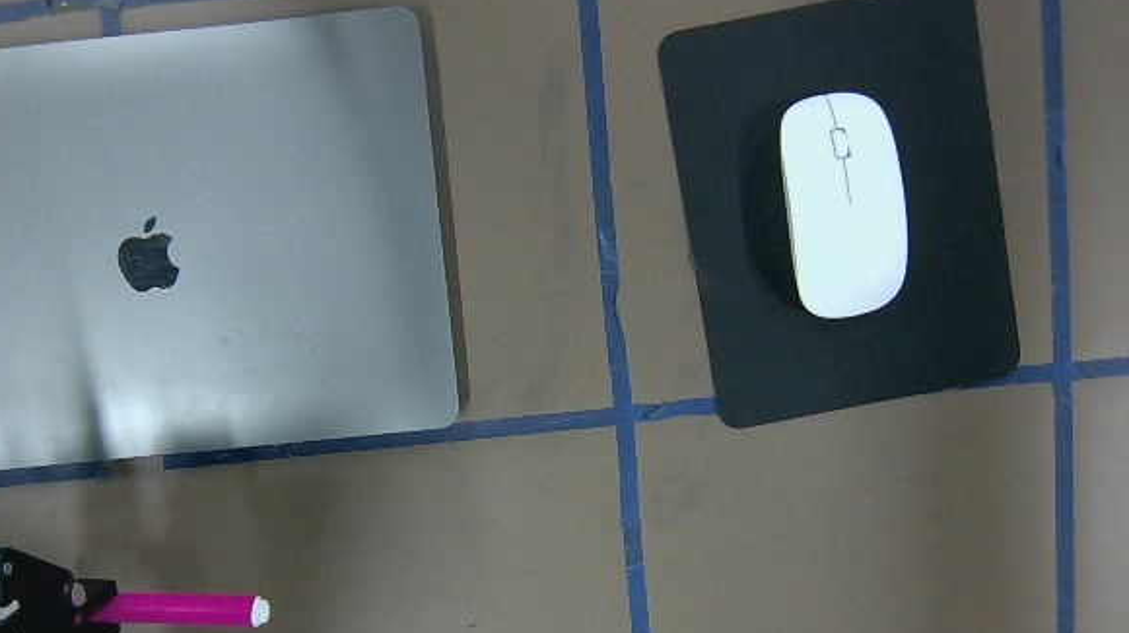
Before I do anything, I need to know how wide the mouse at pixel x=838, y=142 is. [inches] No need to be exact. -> 2 inches
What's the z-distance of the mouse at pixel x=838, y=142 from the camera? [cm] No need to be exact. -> 45 centimeters
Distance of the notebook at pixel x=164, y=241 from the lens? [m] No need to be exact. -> 0.47 meters
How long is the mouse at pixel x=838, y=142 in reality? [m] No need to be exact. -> 0.11 meters
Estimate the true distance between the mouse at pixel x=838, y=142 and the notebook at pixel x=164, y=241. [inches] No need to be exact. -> 14 inches
